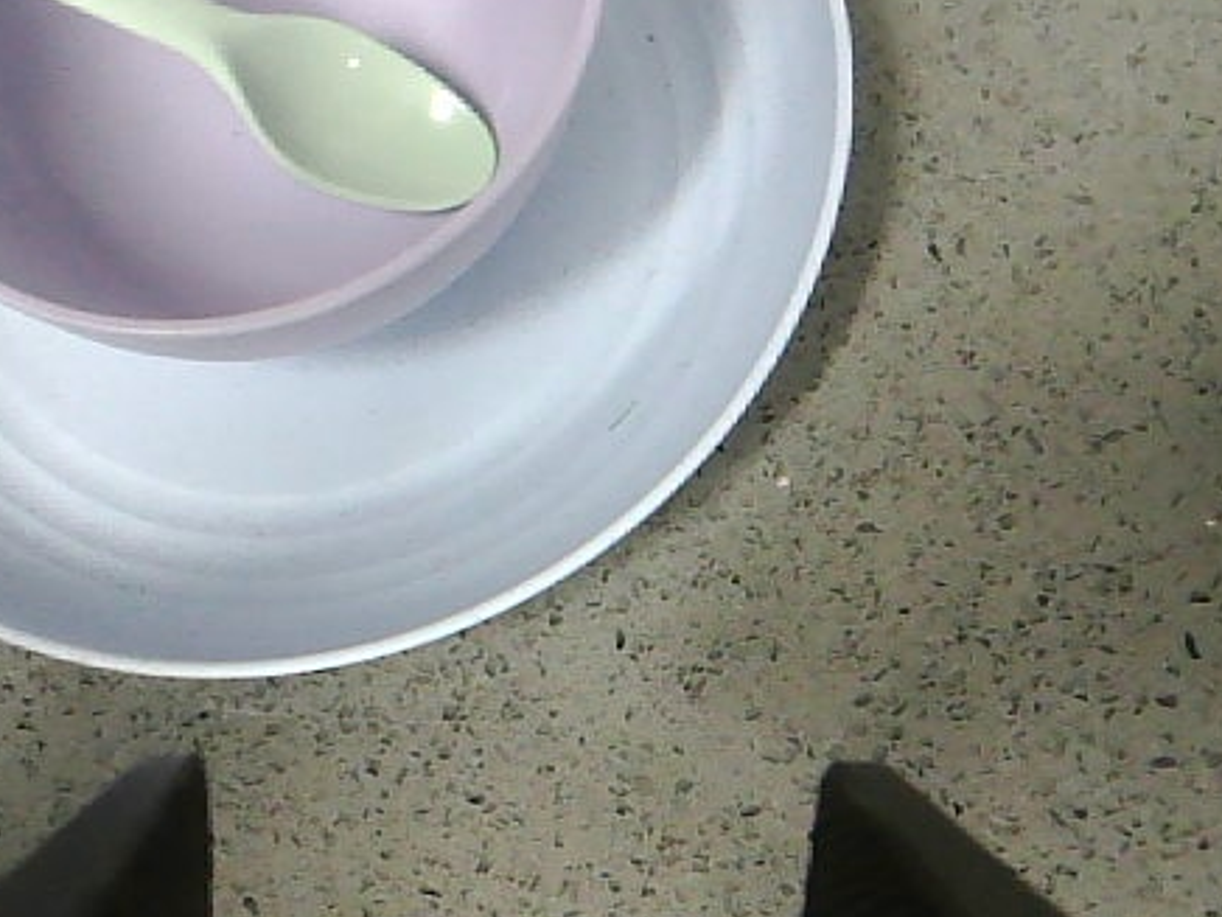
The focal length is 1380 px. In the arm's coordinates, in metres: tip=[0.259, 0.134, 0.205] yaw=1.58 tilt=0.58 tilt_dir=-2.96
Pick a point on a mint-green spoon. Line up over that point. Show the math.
Mint-green spoon: pixel (346, 110)
Going straight down, the gripper lands at: (580, 822)
Gap right in the image ≈ -0.046 m
Gap up in the image ≈ 0.134 m
Image right, in the arm's axes = (cos(yaw), sin(yaw)) = (cos(1.58), sin(1.58)) = (-0.009, 1.000)
Image up, in the arm's axes = (-sin(yaw), cos(yaw)) = (-1.000, -0.009)
Move = gap right * image right + gap up * image up = -0.046 * (-0.009, 1.000) + 0.134 * (-1.000, -0.009) = (-0.134, -0.047) m
Goal = tip + move = (0.259, 0.134) + (-0.134, -0.047) = (0.125, 0.087) m
Length of the move = sqrt((-0.134)^2 + (-0.047)^2) = 0.142 m
Lined up before the move (within 0.02 m)? 0.142 >= 0.02, so no
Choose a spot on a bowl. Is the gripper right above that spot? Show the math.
Bowl: pixel (54, 152)
Going straight down, the gripper lands at: (580, 822)
Gap right in the image ≈ -0.102 m
Gap up in the image ≈ 0.126 m
Image right, in the arm's axes = (cos(yaw), sin(yaw)) = (cos(1.58), sin(1.58)) = (-0.009, 1.000)
Image up, in the arm's axes = (-sin(yaw), cos(yaw)) = (-1.000, -0.009)
Move = gap right * image right + gap up * image up = -0.102 * (-0.009, 1.000) + 0.126 * (-1.000, -0.009) = (-0.125, -0.103) m
Goal = tip + move = (0.259, 0.134) + (-0.125, -0.103) = (0.134, 0.031) m
Length of the move = sqrt((-0.125)^2 + (-0.103)^2) = 0.162 m
Lined up (within 0.02 m)? 0.162 >= 0.02, so no
